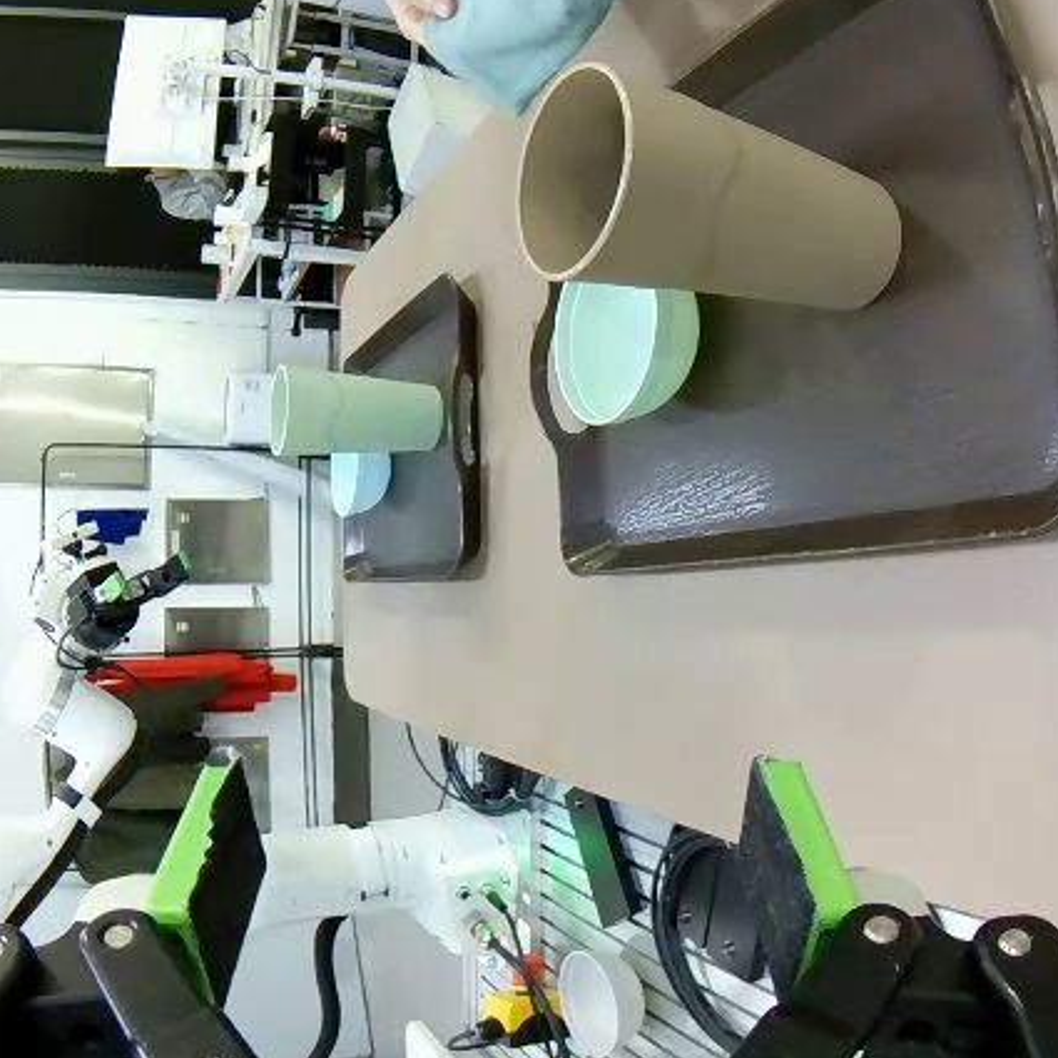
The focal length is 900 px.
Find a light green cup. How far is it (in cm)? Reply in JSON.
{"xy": [322, 414], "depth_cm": 80.7}
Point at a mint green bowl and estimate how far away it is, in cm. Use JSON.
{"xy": [621, 339], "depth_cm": 50.6}
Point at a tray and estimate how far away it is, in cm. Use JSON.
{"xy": [909, 421], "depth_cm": 37.1}
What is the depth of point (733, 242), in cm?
32.6
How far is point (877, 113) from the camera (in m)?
0.375
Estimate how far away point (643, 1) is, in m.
0.555
